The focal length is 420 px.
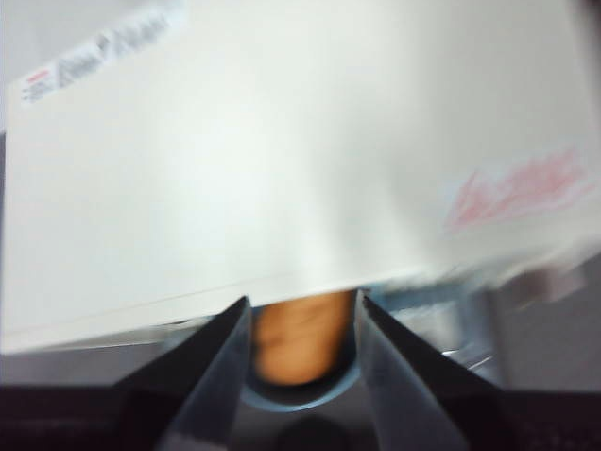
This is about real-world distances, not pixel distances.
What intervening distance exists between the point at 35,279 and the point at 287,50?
0.699 feet

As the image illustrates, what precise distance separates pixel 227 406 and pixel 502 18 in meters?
0.20

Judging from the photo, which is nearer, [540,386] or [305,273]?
[305,273]

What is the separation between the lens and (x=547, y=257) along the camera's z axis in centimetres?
20.2

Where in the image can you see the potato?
(299, 341)

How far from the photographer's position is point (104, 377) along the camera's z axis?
49.8cm

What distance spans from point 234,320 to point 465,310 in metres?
0.30

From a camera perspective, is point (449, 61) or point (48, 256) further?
point (48, 256)

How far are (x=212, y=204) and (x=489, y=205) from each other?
0.14 meters

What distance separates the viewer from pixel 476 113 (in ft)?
0.62

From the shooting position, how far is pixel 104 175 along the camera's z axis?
0.883 ft

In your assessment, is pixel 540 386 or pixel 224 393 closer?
pixel 224 393

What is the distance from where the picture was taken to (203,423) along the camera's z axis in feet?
0.29

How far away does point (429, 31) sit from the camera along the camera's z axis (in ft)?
0.67

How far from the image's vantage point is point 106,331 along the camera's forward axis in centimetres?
25.1

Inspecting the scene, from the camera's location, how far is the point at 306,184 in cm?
21.5

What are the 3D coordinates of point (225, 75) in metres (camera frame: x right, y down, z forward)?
(-0.043, -0.087, 0.246)

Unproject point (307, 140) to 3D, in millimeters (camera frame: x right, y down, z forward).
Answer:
(4, -44, 219)
